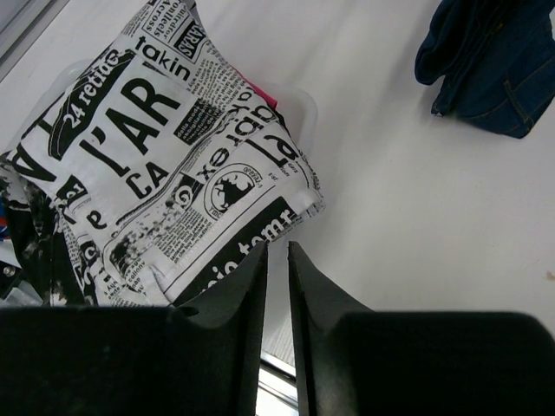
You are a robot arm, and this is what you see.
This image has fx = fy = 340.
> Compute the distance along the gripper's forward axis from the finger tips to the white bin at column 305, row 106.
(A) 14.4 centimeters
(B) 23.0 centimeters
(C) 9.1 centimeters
B
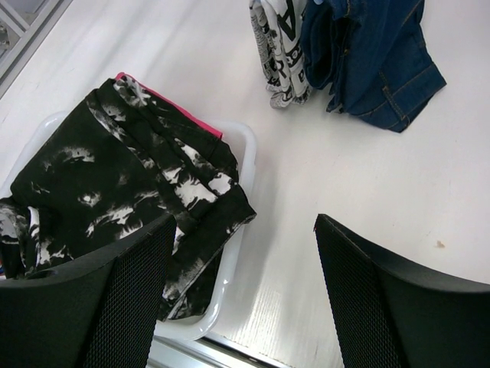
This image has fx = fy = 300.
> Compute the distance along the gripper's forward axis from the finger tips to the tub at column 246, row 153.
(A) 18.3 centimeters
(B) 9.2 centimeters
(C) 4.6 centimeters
A
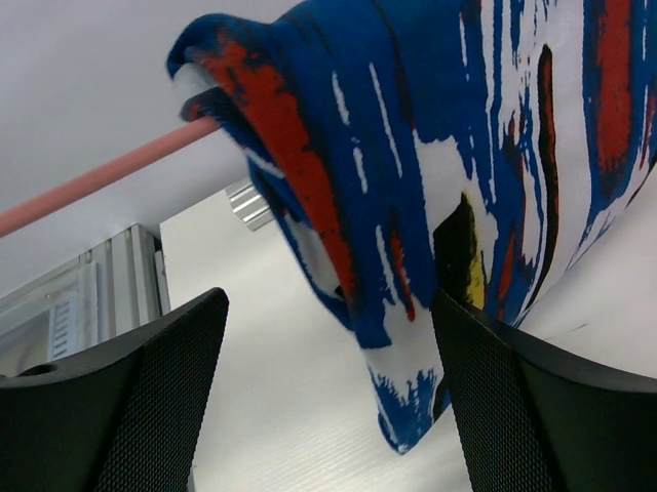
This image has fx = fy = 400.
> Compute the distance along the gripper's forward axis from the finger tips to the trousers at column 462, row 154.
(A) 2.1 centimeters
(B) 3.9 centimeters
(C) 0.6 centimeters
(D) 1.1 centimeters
B
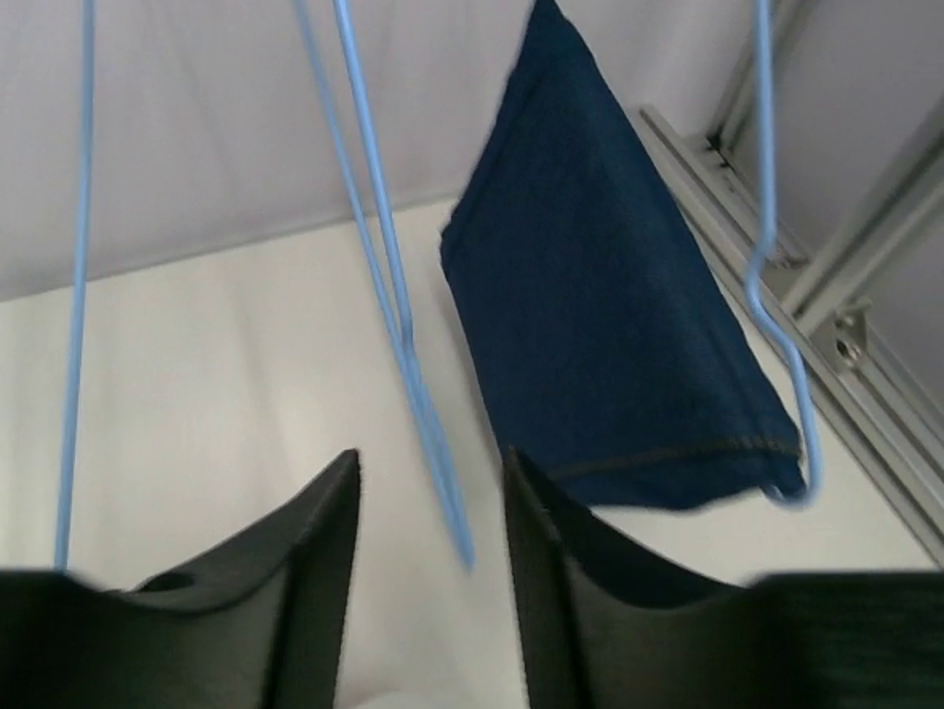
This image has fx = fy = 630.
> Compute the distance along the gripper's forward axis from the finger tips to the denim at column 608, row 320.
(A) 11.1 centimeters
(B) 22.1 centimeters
A
